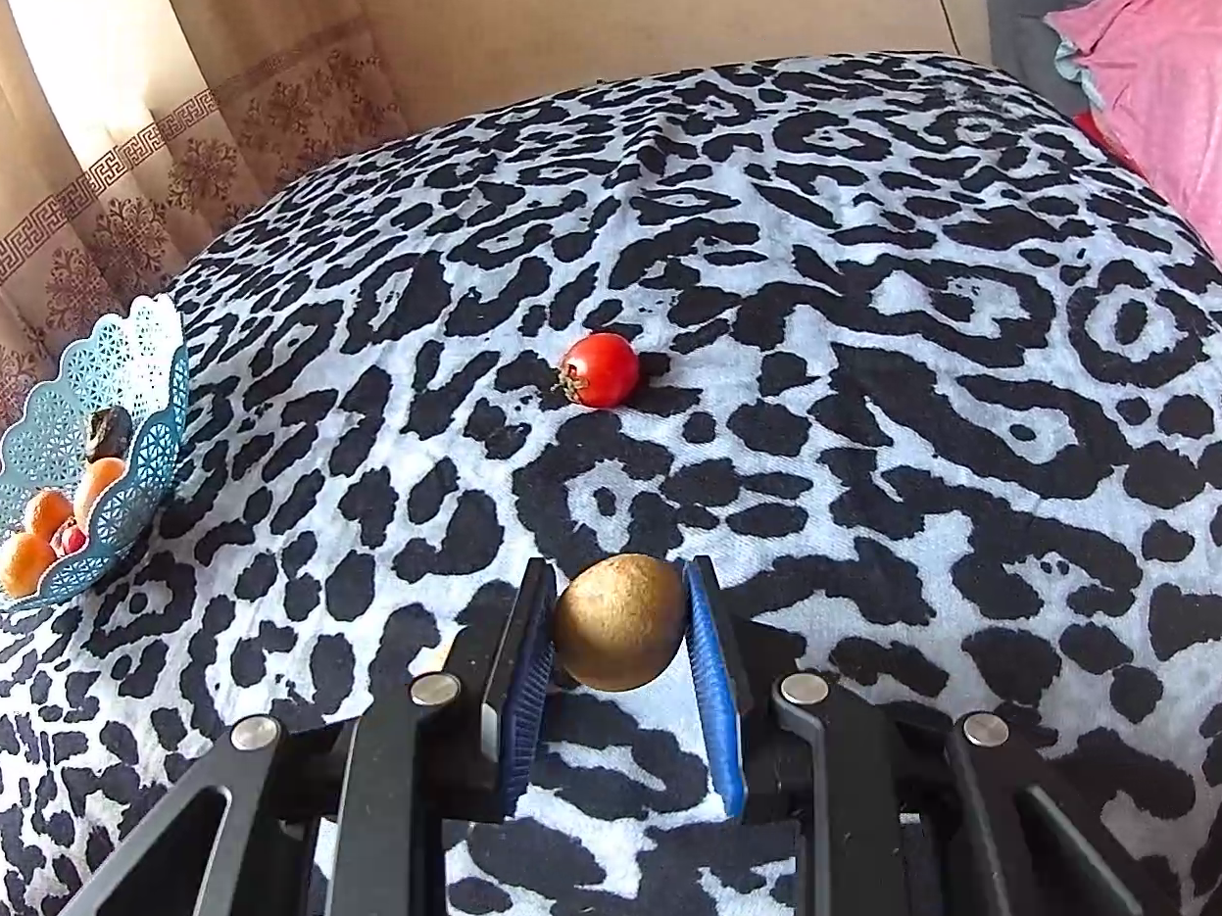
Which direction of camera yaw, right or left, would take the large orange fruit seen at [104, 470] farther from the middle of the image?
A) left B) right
B) right
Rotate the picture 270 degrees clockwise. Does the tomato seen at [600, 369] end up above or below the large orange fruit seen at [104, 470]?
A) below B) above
B) above
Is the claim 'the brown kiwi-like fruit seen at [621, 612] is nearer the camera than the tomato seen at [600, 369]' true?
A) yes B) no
A) yes
